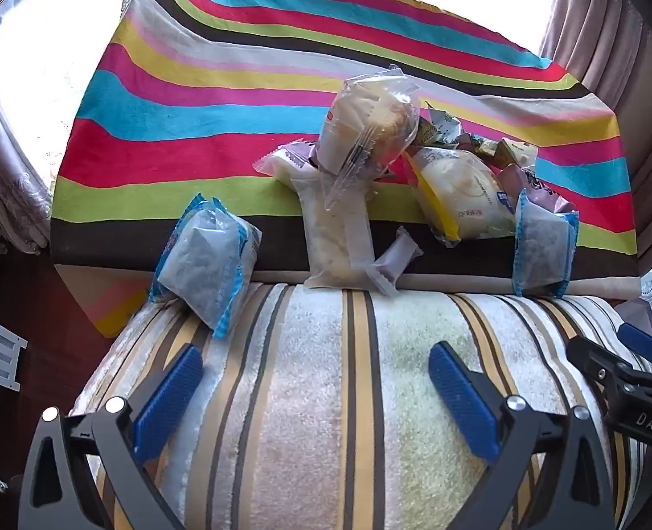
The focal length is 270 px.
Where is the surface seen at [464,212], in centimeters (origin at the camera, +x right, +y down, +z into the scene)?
(9.6, -3.7, 17.1)

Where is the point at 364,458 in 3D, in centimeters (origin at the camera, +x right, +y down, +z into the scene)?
(1.4, 6.4, 7.5)

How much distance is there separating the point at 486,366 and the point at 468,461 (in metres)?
0.053

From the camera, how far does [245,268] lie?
0.425ft

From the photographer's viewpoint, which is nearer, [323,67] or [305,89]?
[305,89]

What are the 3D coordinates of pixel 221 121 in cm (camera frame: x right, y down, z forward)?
(-11.3, -15.8, 25.7)

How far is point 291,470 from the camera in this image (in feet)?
0.232

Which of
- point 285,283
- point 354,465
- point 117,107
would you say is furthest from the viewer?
point 117,107

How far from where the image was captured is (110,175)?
0.672ft

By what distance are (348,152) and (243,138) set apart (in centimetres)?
15.3

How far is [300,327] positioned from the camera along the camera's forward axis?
4.82 inches

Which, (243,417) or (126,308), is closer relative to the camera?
(243,417)

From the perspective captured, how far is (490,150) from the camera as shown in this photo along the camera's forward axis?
0.233 metres

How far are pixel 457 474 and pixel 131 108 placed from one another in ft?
1.352

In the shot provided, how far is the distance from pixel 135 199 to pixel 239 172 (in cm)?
9.9

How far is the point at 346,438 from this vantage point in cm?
8.1

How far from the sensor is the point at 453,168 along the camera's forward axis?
174mm

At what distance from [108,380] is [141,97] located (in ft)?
1.064

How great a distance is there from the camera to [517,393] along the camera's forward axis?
9.5 centimetres

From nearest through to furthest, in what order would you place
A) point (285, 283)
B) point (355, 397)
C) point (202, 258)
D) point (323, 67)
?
point (355, 397) < point (202, 258) < point (285, 283) < point (323, 67)

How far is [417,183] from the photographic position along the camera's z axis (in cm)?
19.1

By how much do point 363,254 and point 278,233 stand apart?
0.063 m

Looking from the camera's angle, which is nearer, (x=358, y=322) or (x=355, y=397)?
(x=355, y=397)
